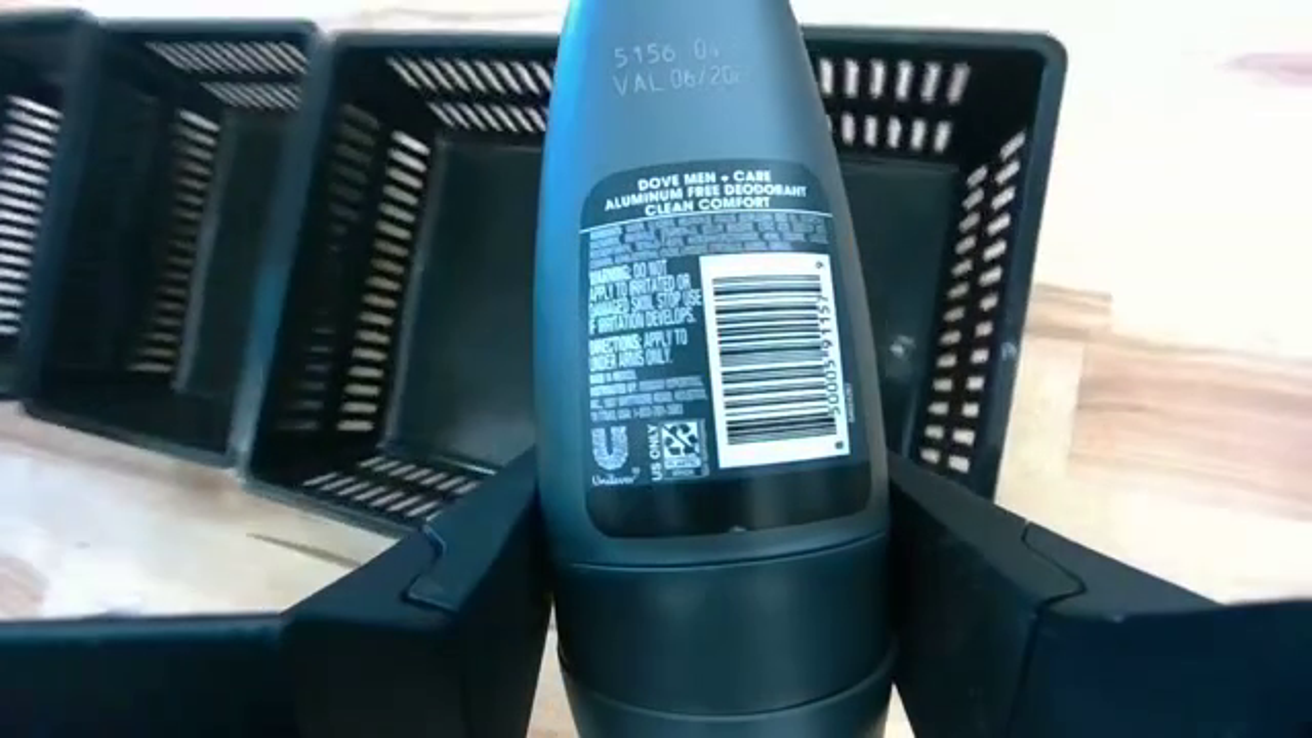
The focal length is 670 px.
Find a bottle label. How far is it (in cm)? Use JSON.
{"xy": [722, 400], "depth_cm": 7.4}
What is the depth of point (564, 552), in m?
0.08
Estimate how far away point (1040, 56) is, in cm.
15.4
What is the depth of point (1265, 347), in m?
0.18
